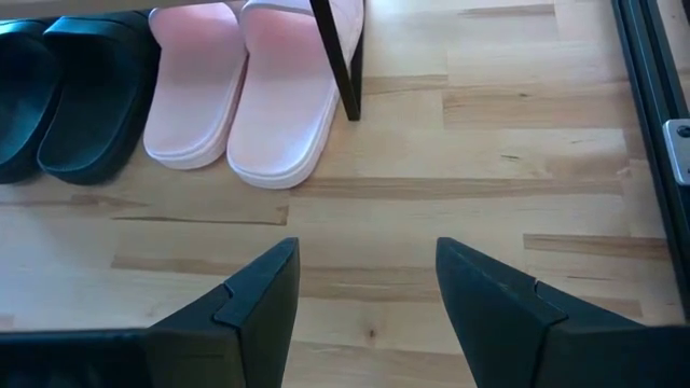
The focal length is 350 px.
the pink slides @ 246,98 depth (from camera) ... 308 millimetres
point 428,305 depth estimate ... 258 millimetres
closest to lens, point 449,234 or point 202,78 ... Point 449,234
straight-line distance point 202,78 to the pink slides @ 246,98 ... 54 millimetres
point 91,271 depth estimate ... 306 millimetres
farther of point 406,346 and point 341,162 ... Point 341,162
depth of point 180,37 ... 333 millimetres
